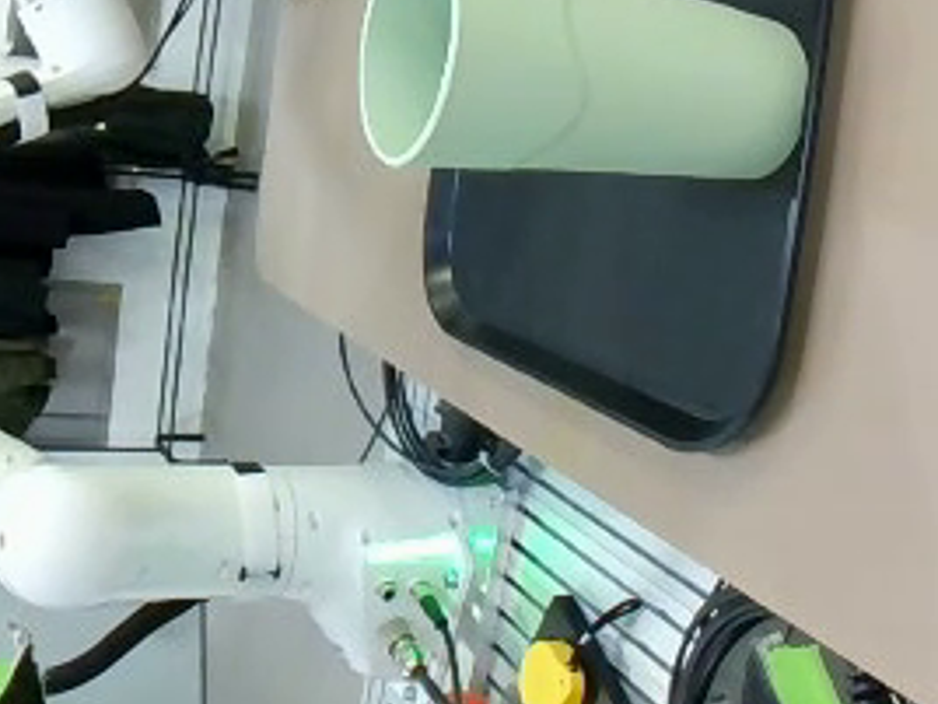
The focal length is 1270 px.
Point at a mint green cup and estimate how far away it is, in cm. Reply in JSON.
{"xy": [509, 57], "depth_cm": 41.0}
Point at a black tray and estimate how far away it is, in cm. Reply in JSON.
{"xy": [624, 288], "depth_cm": 59.4}
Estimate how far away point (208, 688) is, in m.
4.359
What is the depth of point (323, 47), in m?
1.011
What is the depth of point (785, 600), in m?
0.470
